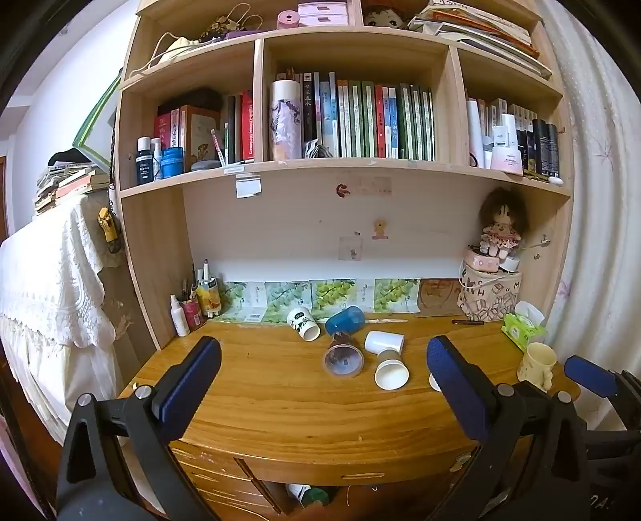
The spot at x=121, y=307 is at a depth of 50.5 cm.
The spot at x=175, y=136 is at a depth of 51.4 cm.
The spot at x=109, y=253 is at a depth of 45.3 cm.
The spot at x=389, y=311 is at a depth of 78.8 cm.
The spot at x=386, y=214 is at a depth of 72.1 cm.
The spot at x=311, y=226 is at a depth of 74.6 cm.
